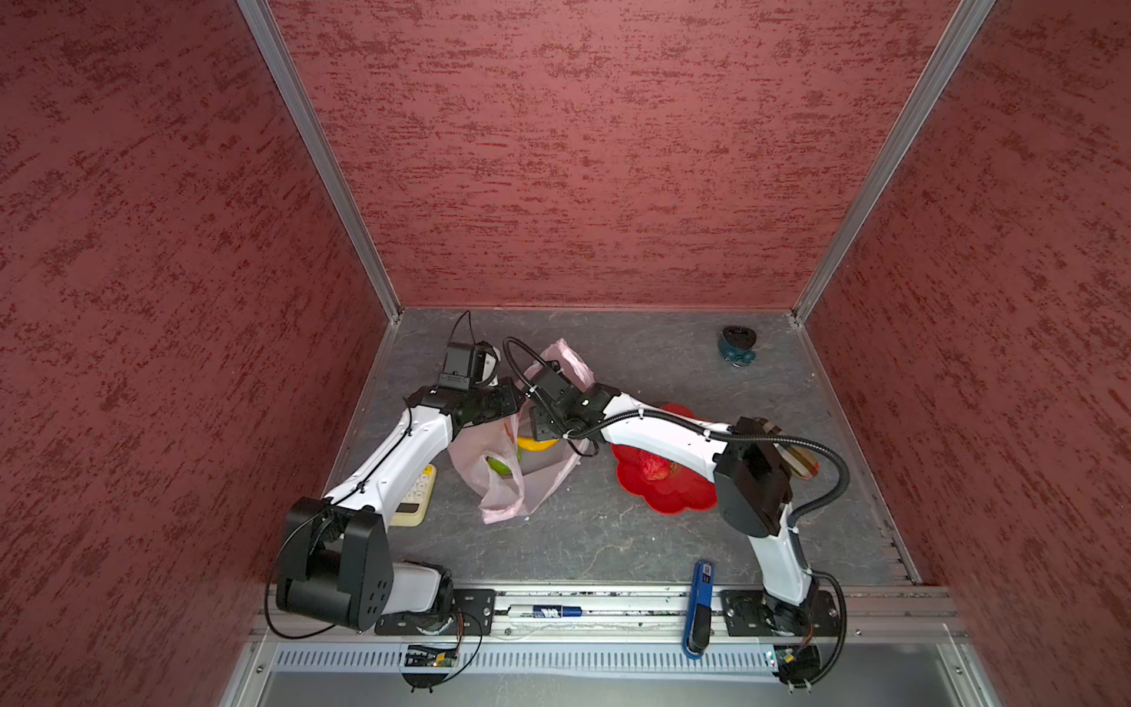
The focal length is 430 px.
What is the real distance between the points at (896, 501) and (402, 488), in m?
0.988
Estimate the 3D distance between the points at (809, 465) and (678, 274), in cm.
57.1
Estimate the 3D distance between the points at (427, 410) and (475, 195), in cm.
59.5
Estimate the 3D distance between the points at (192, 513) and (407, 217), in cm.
71.5
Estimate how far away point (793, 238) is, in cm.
109.1
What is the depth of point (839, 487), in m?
0.480
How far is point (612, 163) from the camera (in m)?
0.923
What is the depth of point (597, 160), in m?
0.922
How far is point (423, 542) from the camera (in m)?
0.833
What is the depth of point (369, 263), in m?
1.113
